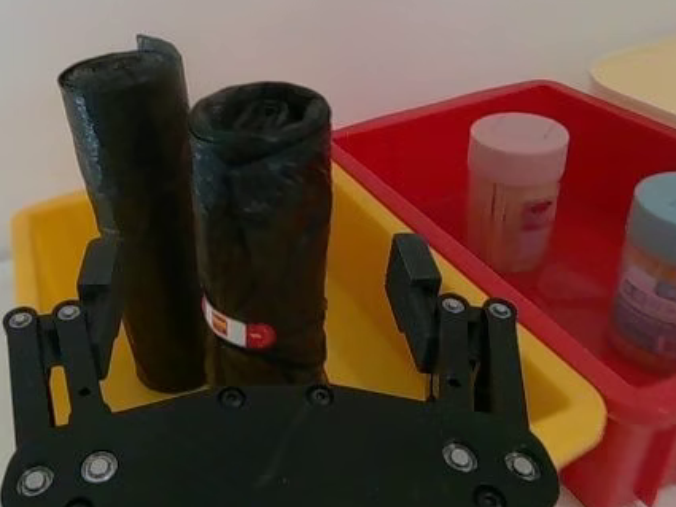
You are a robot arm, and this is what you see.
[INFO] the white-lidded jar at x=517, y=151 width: 0.044 m
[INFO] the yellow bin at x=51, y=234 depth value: 0.351 m
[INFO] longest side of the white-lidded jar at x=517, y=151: 0.088 m
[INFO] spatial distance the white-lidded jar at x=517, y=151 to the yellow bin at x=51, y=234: 0.254 m
